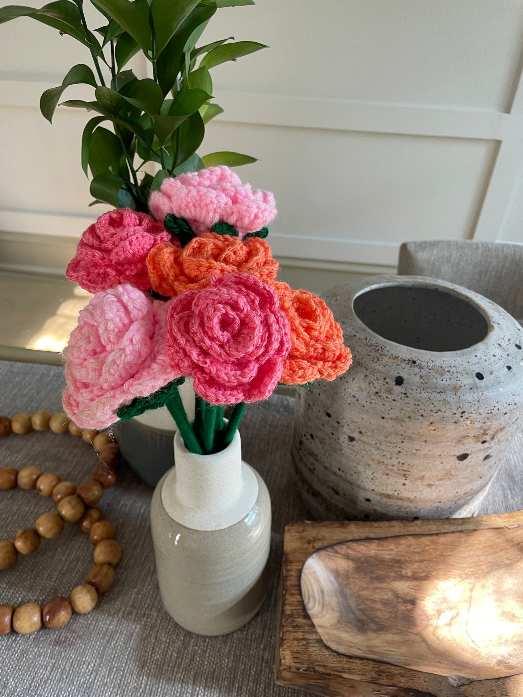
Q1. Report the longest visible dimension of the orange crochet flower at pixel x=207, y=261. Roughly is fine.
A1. 0.08 m

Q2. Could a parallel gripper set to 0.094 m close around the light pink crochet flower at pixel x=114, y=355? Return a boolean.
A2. true

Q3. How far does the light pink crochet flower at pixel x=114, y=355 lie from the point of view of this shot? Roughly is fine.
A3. 0.38 m

